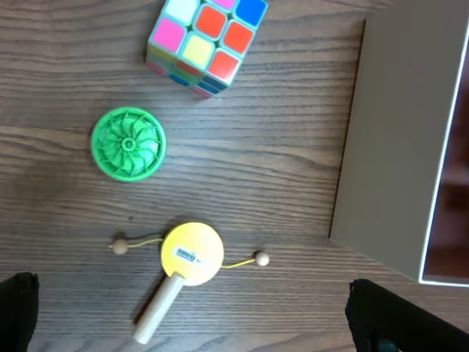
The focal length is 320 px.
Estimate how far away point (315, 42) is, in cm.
25.9
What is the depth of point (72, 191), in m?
0.236
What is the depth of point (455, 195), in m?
0.297
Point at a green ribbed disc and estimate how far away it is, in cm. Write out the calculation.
Location: (129, 144)
Edges: (90, 144), (166, 144)
Size in the image = 166 - 90 = 76 px
Physical size ~ 5.1 cm
Distance from the camera = focal length * physical size / size in the image = 320 * 5.1 / 76 = 21.5 cm
